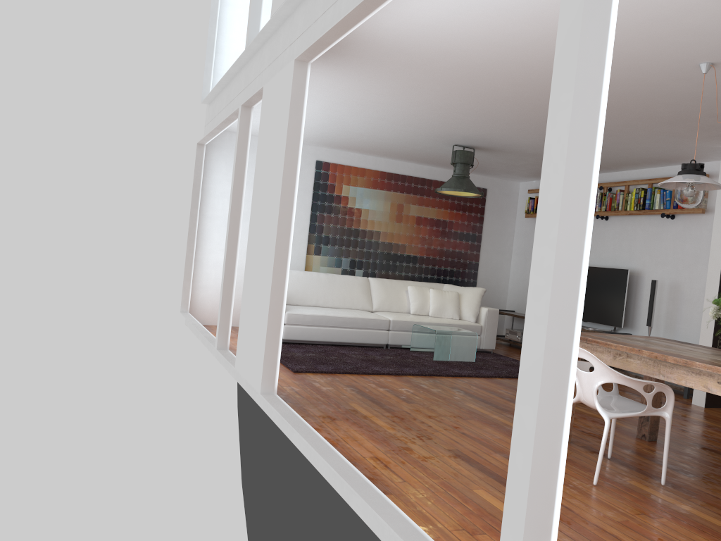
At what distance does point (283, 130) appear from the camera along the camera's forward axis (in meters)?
3.95

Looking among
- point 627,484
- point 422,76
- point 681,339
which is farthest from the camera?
point 681,339

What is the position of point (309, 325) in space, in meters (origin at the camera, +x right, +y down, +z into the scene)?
(-0.58, 0.63, 7.08)

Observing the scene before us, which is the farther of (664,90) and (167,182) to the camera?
(167,182)

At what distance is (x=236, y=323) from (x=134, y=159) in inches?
112

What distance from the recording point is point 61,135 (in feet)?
26.6

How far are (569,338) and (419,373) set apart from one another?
15.0 ft

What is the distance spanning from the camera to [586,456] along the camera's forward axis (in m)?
3.90

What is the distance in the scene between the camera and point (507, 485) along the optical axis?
1601mm

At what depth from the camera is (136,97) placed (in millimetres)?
8716

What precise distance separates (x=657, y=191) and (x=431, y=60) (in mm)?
4058

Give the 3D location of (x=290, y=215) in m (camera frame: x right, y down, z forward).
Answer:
(-0.44, -0.35, 3.91)

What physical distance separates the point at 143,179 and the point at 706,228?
7258mm

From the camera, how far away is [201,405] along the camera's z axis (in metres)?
8.76

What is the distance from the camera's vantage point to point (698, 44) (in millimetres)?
3581

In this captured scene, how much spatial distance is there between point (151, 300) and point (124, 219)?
3.95 feet

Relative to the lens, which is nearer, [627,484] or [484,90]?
[627,484]

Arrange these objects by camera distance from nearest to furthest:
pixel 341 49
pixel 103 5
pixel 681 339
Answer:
pixel 341 49, pixel 681 339, pixel 103 5

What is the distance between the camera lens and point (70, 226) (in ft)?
27.2

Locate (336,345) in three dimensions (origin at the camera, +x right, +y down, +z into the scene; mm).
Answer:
(-276, 878, 7313)

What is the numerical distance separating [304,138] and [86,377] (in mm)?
4132

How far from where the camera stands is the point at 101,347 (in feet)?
27.2
